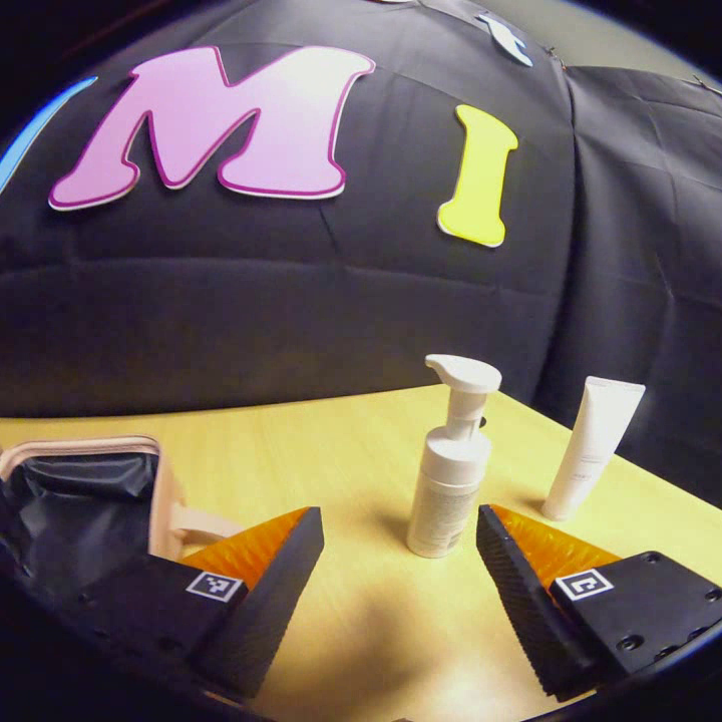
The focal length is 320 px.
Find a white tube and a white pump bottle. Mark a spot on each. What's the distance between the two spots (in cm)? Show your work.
White tube: at (611, 397), depth ≈ 22.6 cm
White pump bottle: at (454, 457), depth ≈ 19.7 cm
Gap in the image plane ≈ 14.7 cm
Depth gap = 22.6 - 19.7 = 2.9 cm
Distance = sqrt(gap in the image plane^2 + depth gap^2) = sqrt(14.7^2 + 2.9^2) = 15.0 cm
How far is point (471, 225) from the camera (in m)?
0.479
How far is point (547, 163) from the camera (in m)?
0.522
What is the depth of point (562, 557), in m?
0.082
